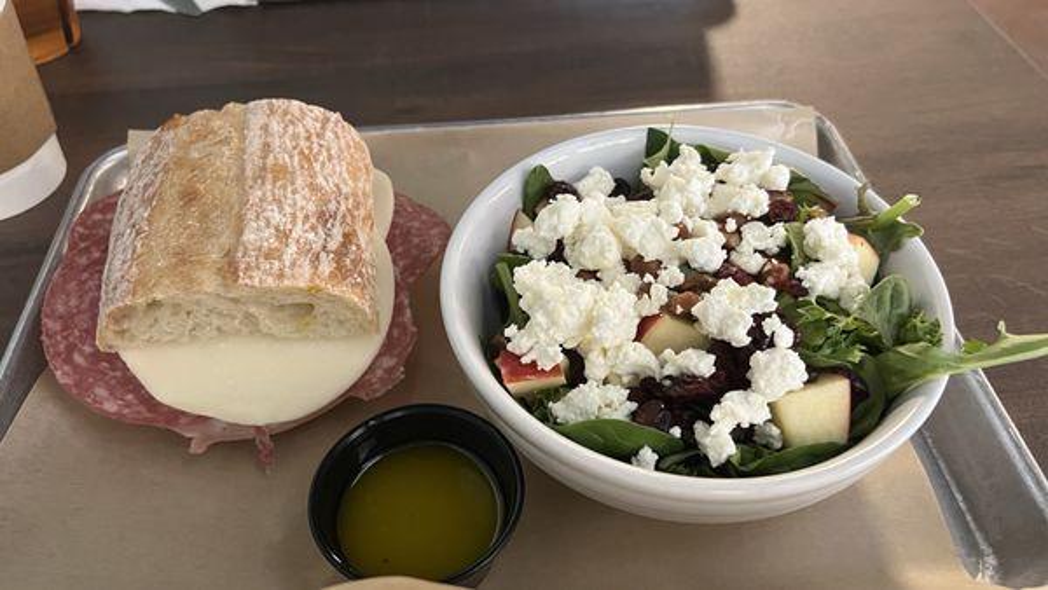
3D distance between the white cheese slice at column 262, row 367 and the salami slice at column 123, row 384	2.2 inches
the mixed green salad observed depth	18.3 inches
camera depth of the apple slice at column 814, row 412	18.3 inches
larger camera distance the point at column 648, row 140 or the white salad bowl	the point at column 648, row 140
